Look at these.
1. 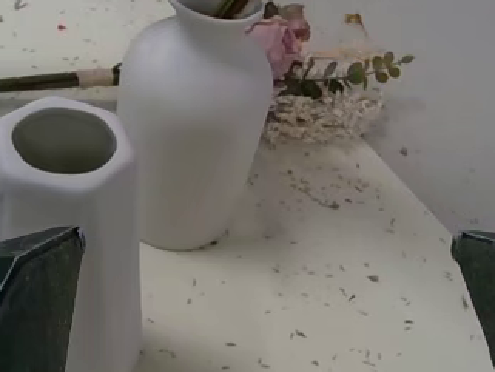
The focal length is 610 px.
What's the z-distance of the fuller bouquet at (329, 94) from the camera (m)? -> Roughly 0.418 metres.
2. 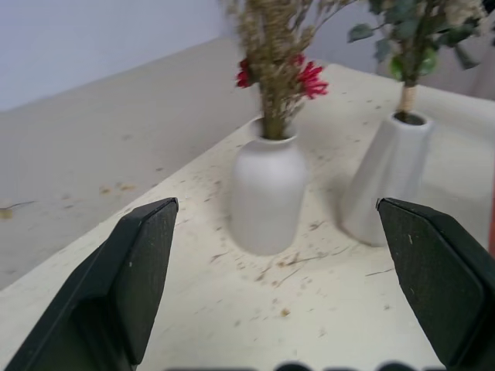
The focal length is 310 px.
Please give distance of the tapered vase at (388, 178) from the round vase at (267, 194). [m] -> Around 0.125 metres.
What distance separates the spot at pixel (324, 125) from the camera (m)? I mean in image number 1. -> Estimated at 0.420 metres.
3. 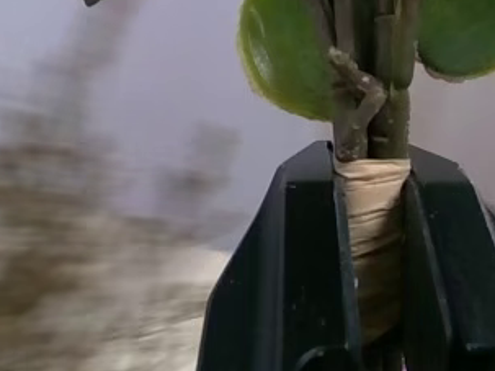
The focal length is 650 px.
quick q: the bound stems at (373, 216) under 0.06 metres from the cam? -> Nope.
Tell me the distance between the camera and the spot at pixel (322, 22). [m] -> Roughly 0.089 metres from the viewpoint.
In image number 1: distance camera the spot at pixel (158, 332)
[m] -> 0.285 metres.
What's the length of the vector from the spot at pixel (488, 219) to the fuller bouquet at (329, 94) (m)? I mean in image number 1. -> They're about 0.132 metres apart.
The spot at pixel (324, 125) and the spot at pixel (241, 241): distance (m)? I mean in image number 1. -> My estimate is 0.121 metres.
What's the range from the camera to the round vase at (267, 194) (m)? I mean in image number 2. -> Depth: 0.291 metres.
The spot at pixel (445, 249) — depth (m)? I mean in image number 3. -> 0.069 metres or so.
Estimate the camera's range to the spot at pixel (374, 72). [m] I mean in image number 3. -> Maybe 0.085 metres.
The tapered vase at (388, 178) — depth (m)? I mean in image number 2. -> That's 0.306 metres.
